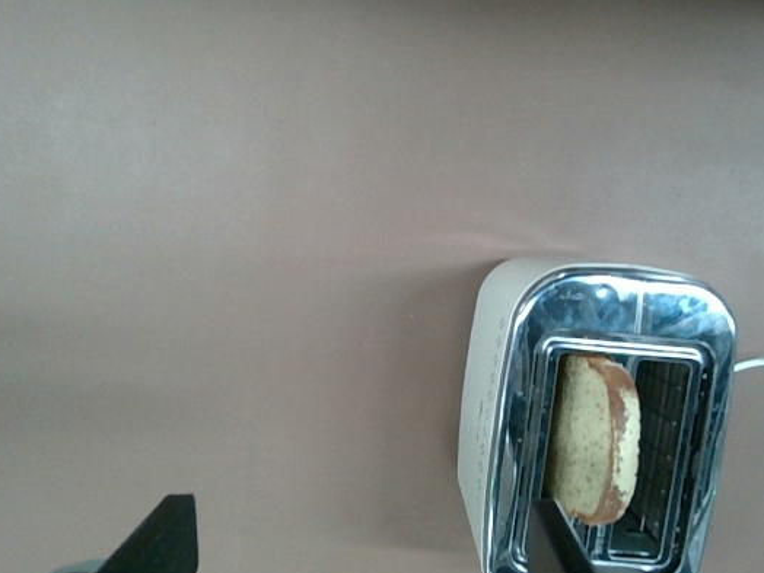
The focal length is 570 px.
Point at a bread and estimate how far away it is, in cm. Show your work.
Location: (591, 474)
Opposite edges: (584, 522), (607, 357)
Apparent size = √((607 - 584)² + (522 - 357)²) = 167 px
Actual size ≈ 10.3 cm
Depth = focal length · actual size / apparent size = 570 · 10.3 / 167 = 35.2 cm
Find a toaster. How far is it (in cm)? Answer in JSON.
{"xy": [658, 321], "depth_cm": 35.9}
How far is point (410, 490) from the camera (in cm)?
55.7
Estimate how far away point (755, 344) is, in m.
0.548
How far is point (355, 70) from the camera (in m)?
0.509
